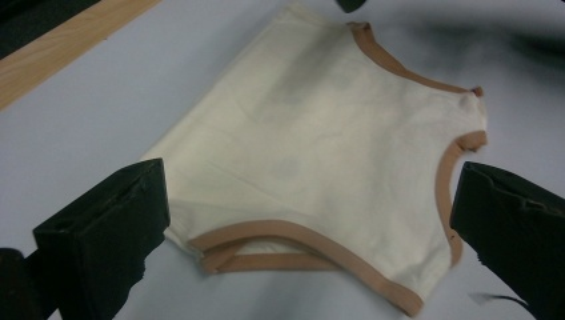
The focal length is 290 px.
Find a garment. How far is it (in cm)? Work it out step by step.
Position in the image: (320, 154)
Edges: (179, 122), (450, 183)
Apparent size = √((450 − 179)² + (183 − 122)²) = 278 px
Actual size ≈ 22.9 cm
Depth = focal length × actual size / apparent size = 290 × 22.9 / 278 = 23.9 cm
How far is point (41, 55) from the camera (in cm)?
32.4
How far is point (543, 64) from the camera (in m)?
0.308
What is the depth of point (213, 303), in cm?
17.8
